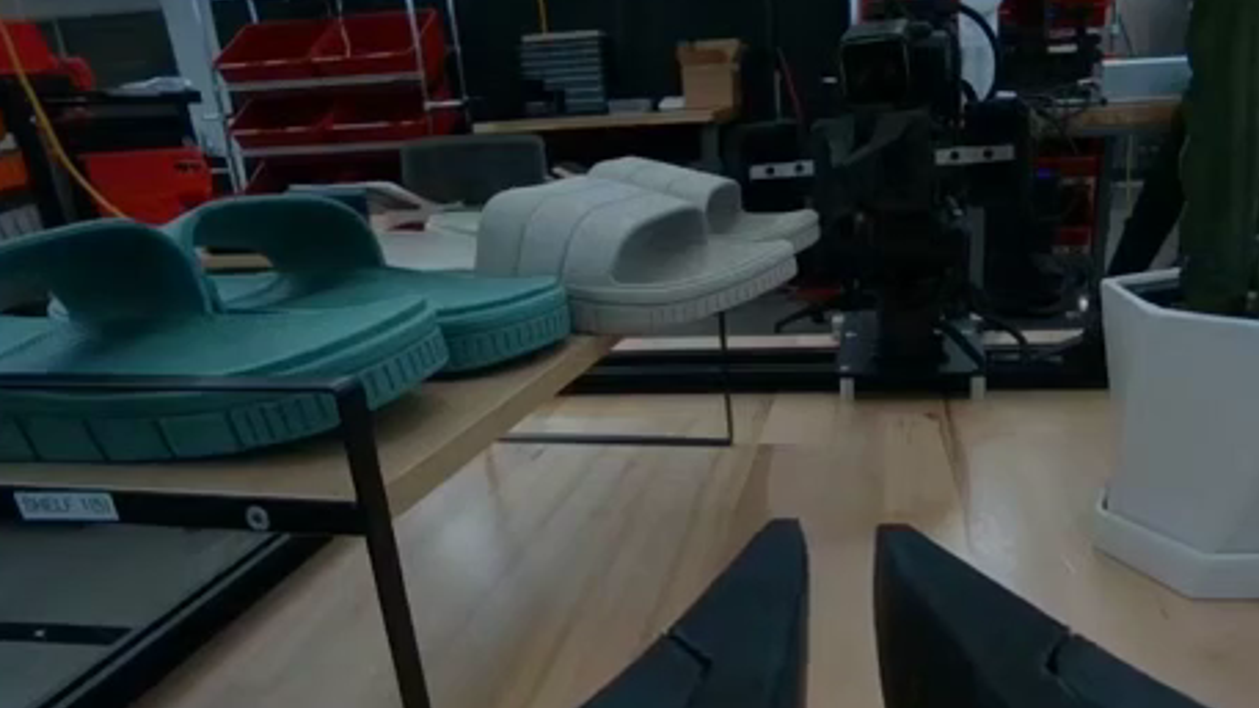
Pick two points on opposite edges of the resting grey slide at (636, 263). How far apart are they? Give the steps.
True size ≈ 15.4 cm
Opposite edges: (481, 233), (768, 290)
Size in pixels = √((768 - 481)² + (290 - 233)²) = 293 px
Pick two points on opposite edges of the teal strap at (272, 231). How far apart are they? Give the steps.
True size ≈ 9.7 cm
Opposite edges: (179, 218), (378, 246)
Size in pixels = √((378 - 179)² + (246 - 218)²) = 201 px
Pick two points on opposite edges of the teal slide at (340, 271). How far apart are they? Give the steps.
True size ≈ 16.8 cm
Opposite edges: (173, 225), (566, 333)
Size in pixels = √((566 - 173)² + (333 - 225)²) = 408 px
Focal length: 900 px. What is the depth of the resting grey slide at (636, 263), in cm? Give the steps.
Depth = focal length · true size / size in pixels = 900 · 15.4 / 293 = 47.3 cm
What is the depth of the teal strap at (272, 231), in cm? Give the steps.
Depth = focal length · true size / size in pixels = 900 · 9.7 / 201 = 43.4 cm
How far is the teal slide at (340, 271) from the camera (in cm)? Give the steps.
Depth = focal length · true size / size in pixels = 900 · 16.8 / 408 = 37.1 cm
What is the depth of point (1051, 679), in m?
0.067
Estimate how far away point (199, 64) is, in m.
4.817
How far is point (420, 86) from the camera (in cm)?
504.4
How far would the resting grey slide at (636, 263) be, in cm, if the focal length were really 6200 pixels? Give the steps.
Depth = focal length · true size / size in pixels = 6200 · 15.4 / 293 = 325.9 cm
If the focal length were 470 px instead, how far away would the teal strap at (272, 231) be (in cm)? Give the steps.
Depth = focal length · true size / size in pixels = 470 · 9.7 / 201 = 22.7 cm
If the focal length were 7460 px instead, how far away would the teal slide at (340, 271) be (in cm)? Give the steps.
Depth = focal length · true size / size in pixels = 7460 · 16.8 / 408 = 307.2 cm
